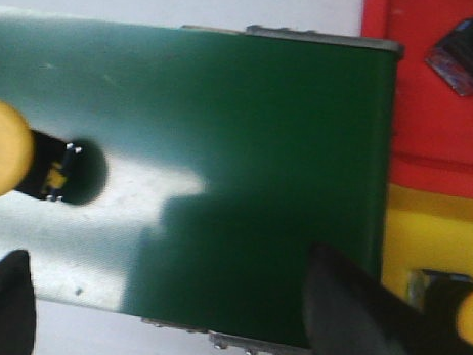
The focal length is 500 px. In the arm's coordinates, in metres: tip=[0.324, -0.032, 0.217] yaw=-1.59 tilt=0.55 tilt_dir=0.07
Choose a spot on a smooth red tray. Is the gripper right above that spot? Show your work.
Smooth red tray: at (443, 129)
Where the gripper would land: (192, 263)
Gap right in the image ~ 0.153 m
Gap up in the image ~ 0.075 m
Image right, in the arm's axes = (cos(yaw), sin(yaw)) = (cos(-1.59), sin(-1.59)) = (-0.019, -1.000)
Image up, in the arm's axes = (-sin(yaw), cos(yaw)) = (1.000, -0.019)
Move = gap right * image right + gap up * image up = 0.153 * (-0.019, -1.000) + 0.075 * (1.000, -0.019) = (0.072, -0.154) m
New position = tip + move = (0.324, -0.032) + (0.072, -0.154) = (0.396, -0.186) m
Distance to move = sqrt(0.072**2 + (-0.154)**2) = 0.170 m
Lined up (within 0.02 m)? 0.170 >= 0.02, so no
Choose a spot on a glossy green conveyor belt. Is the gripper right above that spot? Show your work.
Glossy green conveyor belt: at (244, 143)
Where the gripper would land: (192, 263)
Gap right in the image ~ 0.027 m
Gap up in the image ~ 0.058 m
Image right, in the arm's axes = (cos(yaw), sin(yaw)) = (cos(-1.59), sin(-1.59)) = (-0.019, -1.000)
Image up, in the arm's axes = (-sin(yaw), cos(yaw)) = (1.000, -0.019)
Move = gap right * image right + gap up * image up = 0.027 * (-0.019, -1.000) + 0.058 * (1.000, -0.019) = (0.057, -0.028) m
New position = tip + move = (0.324, -0.032) + (0.057, -0.028) = (0.381, -0.060) m
Distance to move = sqrt(0.057**2 + (-0.028)**2) = 0.064 m
Lined up (within 0.02 m)? 0.064 >= 0.02, so no
